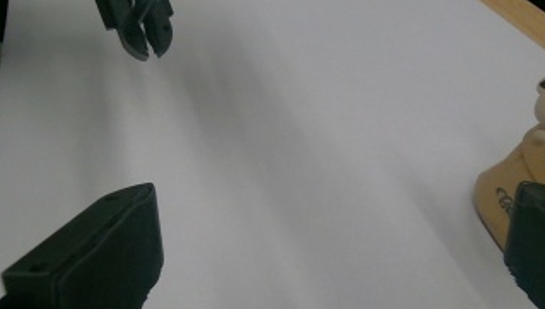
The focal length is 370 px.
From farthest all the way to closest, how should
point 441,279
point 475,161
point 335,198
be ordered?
1. point 475,161
2. point 335,198
3. point 441,279

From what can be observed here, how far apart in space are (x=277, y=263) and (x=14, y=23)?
0.35m

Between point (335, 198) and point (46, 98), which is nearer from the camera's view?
point (335, 198)

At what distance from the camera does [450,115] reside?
1.000ft

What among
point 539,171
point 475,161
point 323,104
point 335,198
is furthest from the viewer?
point 323,104

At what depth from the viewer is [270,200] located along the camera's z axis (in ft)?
0.82

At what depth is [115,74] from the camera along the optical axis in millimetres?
333

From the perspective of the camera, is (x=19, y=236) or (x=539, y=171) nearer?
(x=539, y=171)

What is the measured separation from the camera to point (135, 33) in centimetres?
18.7

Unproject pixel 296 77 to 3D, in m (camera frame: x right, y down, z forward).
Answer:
(0.022, -0.068, 0.334)

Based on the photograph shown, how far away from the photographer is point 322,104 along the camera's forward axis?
1.020ft

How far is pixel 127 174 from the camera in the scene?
10.31 inches

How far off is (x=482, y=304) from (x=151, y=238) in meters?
0.20

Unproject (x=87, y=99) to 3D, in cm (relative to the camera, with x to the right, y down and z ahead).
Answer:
(-14.8, -4.4, 31.2)

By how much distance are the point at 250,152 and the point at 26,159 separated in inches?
6.11

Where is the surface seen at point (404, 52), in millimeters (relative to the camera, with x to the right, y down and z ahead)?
(130, -101, 363)

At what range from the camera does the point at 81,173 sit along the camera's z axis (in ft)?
0.86

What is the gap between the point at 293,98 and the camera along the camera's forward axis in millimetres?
316

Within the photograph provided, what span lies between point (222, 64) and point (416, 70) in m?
0.18

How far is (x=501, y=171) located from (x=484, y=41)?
0.23 meters

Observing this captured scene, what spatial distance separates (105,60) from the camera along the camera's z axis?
345 mm

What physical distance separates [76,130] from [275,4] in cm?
24.7

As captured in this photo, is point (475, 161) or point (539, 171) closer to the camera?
point (539, 171)
